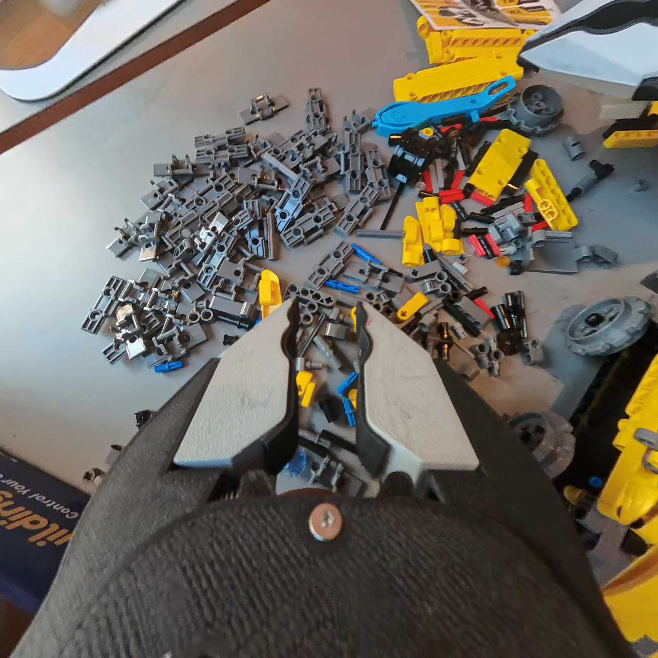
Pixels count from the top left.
Input: In this image, is the surface at <42, 570> over 0.046 m away from the camera?
Output: yes
Input: the surface at <560, 437> or the surface at <642, 256> nearer to camera
Reply in plain English.
Output: The closer one is the surface at <560, 437>.
Input: Which one is closer to the lens, the surface at <294, 78> or the surface at <574, 253>, in this image? Reply in plain English.
Output: The surface at <574, 253> is closer to the camera.
Input: distance from camera to the surface at <538, 50> in m? Reply in plain English.
Output: 0.155 m or so.
Input: What depth does the camera see the surface at <506, 29> at in m? Reply in plain English.
Output: I'd estimate 0.208 m.
Input: What's the as-the-crow-flies distance from the surface at <42, 570> to the surface at <574, 253> in m? Reply in plain English.
Output: I'd say 0.317 m.
